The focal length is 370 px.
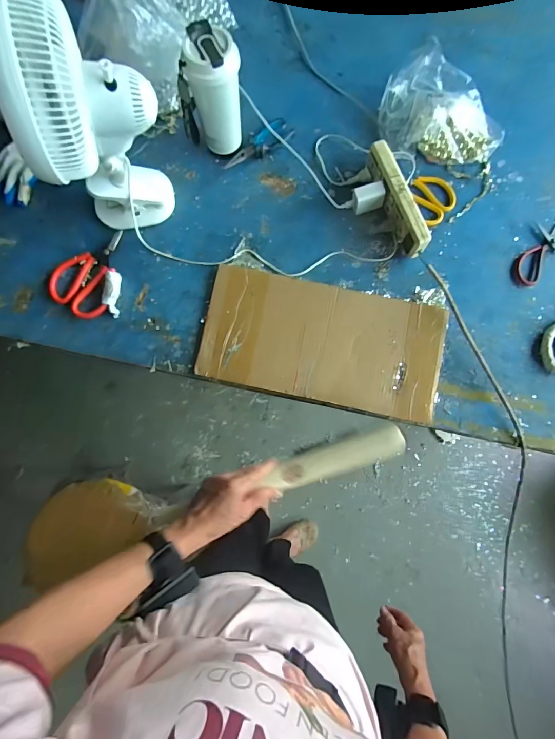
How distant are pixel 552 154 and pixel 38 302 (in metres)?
1.03

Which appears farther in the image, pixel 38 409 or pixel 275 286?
pixel 38 409

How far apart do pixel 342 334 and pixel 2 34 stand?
56.5cm

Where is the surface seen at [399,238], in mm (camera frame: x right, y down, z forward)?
(228, -245, 686)

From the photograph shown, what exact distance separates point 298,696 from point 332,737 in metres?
0.03

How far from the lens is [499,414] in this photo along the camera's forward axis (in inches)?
25.01

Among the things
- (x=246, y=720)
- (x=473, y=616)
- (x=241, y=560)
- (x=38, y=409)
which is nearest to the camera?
(x=246, y=720)

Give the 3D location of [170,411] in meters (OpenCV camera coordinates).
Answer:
(-0.394, 0.155, 1.347)

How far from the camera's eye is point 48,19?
402mm

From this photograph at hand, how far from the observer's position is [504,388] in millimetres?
647

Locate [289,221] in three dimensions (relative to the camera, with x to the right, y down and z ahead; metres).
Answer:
(0.023, -0.284, 0.703)

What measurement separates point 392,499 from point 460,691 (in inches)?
23.69

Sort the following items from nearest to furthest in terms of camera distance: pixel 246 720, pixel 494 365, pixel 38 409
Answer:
pixel 246 720 → pixel 494 365 → pixel 38 409

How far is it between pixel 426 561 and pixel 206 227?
126.0 centimetres

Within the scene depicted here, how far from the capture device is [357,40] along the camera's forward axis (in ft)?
2.56

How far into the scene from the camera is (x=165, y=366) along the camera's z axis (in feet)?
2.17

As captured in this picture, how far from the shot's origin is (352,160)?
2.367 ft

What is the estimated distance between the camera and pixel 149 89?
512mm

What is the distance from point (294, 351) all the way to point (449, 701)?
130.4 cm

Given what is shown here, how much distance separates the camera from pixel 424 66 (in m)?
0.72

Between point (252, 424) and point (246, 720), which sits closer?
point (246, 720)

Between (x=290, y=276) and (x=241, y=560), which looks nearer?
(x=290, y=276)

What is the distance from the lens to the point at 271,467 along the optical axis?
515 millimetres
